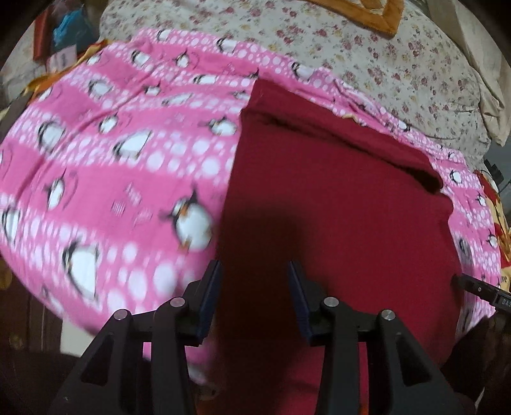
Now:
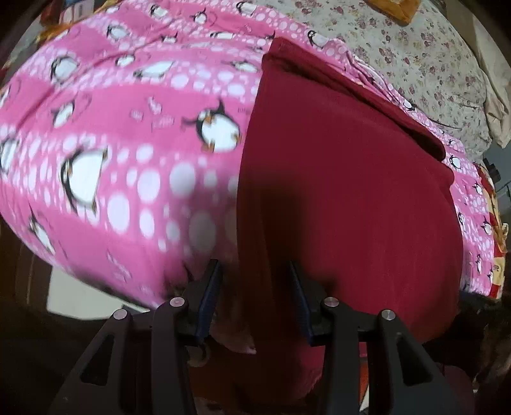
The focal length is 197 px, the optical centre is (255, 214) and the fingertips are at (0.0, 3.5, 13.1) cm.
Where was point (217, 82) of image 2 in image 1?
[191, 158]
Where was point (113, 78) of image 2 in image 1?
[96, 153]
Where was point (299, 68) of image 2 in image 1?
[279, 120]
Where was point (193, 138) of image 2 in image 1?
[170, 235]
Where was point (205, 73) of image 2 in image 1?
[181, 146]
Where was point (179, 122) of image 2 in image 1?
[157, 216]
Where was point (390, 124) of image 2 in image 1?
[383, 167]
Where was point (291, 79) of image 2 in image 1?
[271, 134]
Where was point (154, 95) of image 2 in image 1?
[133, 180]
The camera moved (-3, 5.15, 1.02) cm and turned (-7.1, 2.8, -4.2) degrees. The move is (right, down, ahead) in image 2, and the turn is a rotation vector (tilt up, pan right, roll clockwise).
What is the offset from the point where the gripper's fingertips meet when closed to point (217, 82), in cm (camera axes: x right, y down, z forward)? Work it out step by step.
Same point in image 1: (191, 158)
Lens distortion: too large to triangulate
Depth by eye ~ 16.9 cm
Right of the camera ~ -4.0 cm
Down from the camera ~ -13.8 cm
Offset = (right, down, depth) - fingertips = (-4.0, -13.8, 16.9) - (0.0, 3.5, 13.1) = (-4.0, -17.3, 3.8) cm
If I closed now, would that point be between the fingertips? no
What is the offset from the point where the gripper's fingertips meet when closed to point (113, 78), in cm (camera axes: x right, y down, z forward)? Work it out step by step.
Same point in image 1: (96, 153)
Lens distortion: too large to triangulate
Depth by eye ~ 14.9 cm
Right of the camera ~ -17.4 cm
Down from the camera ~ -16.6 cm
Offset = (right, down, depth) - fingertips = (-17.4, -16.6, 14.9) - (0.0, 3.5, 13.1) = (-17.4, -20.1, 1.8) cm
If I closed now, would that point be between the fingertips? no
